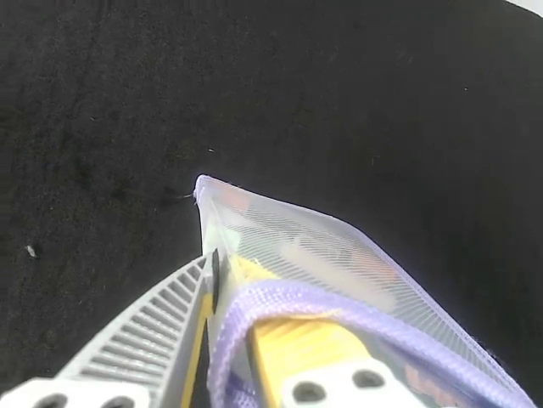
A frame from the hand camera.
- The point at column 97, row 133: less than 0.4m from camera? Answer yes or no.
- yes
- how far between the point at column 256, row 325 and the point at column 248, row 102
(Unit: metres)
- 0.227m
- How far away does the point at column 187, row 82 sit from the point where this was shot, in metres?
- 0.290m
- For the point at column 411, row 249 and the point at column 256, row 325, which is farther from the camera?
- the point at column 411, row 249
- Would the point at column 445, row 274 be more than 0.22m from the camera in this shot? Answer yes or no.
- yes
